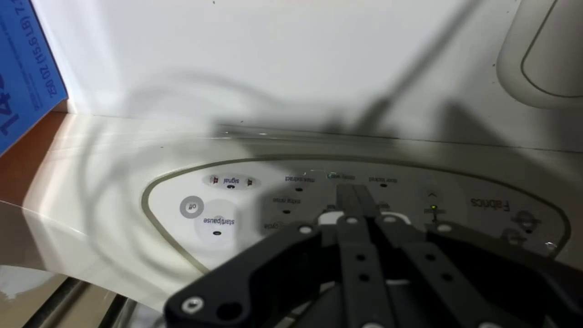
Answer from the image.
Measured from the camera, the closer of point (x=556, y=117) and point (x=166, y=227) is point (x=166, y=227).
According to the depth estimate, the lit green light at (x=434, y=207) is 28 cm from the camera.
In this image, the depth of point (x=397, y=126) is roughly 30 cm.
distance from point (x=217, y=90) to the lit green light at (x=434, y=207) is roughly 21 cm
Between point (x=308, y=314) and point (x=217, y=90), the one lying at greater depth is point (x=217, y=90).
